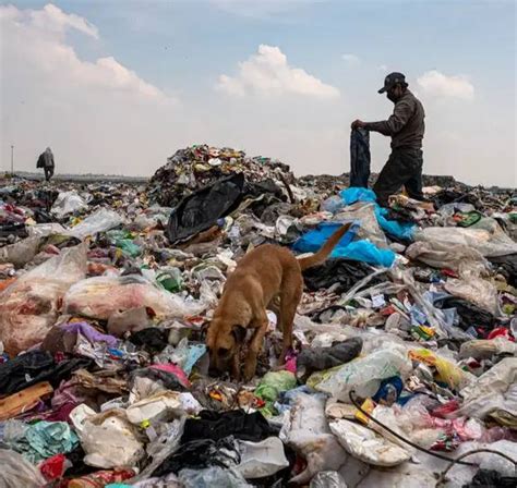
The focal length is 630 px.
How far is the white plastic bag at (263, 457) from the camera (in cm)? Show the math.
Endpoints: (237, 465), (288, 465)
True size ≈ 23.7 cm
Size in pixels = 288 - 237 = 51 px
Distance = focal length · true size / size in pixels = 630 · 23.7 / 51 = 292.8 cm
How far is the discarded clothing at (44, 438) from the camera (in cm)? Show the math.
Endpoints: (0, 441), (78, 442)
True size ≈ 40.3 cm
Size in pixels = √((78 - 0)² + (442 - 441)²) = 78 px
Distance = focal length · true size / size in pixels = 630 · 40.3 / 78 = 325.5 cm
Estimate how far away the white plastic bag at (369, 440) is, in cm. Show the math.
Endpoints: (329, 421), (407, 460)
True size ≈ 41.2 cm
Size in pixels = √((407 - 329)² + (460 - 421)²) = 87 px
Distance = focal length · true size / size in pixels = 630 · 41.2 / 87 = 298.3 cm
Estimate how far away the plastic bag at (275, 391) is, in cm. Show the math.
Endpoints: (291, 372), (260, 410)
True size ≈ 30.4 cm
Size in pixels = √((291 - 260)² + (410 - 372)²) = 49 px
Distance = focal length · true size / size in pixels = 630 · 30.4 / 49 = 390.9 cm
